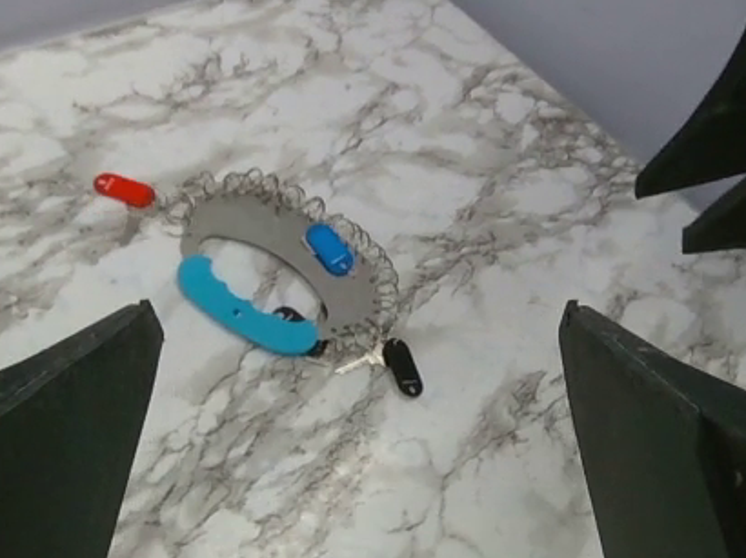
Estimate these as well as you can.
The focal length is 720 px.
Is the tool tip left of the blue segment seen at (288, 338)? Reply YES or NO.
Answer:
NO
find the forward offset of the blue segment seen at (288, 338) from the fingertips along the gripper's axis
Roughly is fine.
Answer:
About 19 cm
